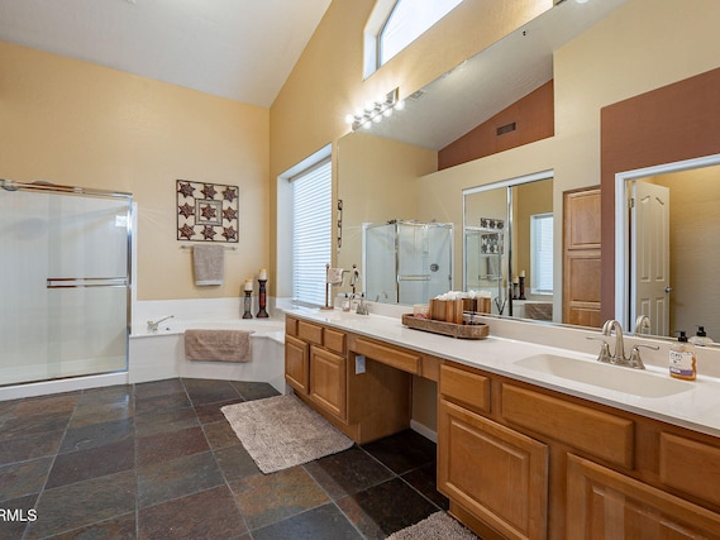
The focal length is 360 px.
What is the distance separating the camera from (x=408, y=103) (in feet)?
8.17

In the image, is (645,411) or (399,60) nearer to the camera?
(645,411)

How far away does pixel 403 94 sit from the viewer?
254cm

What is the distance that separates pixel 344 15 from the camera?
3.17m

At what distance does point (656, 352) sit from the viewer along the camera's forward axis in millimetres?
1322

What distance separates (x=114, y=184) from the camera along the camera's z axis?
12.1 feet

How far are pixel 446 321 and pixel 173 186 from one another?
3526mm

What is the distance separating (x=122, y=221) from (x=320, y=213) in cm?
205

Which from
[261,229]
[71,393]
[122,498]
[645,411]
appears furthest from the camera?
[261,229]

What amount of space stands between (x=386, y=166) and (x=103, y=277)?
3.10 m

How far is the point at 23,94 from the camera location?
330cm

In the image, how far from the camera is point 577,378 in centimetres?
142

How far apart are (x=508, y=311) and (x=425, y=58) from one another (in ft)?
5.65

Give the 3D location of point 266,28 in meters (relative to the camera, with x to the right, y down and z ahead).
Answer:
(-0.94, -2.42, 3.53)

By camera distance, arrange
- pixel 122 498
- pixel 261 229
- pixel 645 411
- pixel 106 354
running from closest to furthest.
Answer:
pixel 645 411 → pixel 122 498 → pixel 106 354 → pixel 261 229

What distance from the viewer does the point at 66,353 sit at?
342 centimetres

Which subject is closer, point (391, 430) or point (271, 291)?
point (391, 430)

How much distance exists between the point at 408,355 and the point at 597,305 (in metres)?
0.83

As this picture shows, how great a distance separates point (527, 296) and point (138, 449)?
7.84 ft

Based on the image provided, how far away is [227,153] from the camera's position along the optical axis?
432 centimetres

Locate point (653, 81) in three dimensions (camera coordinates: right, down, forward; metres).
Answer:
(1.09, -0.70, 1.36)

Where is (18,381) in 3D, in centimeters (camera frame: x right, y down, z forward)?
(-291, 95, 294)

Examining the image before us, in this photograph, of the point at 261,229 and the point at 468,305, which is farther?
the point at 261,229
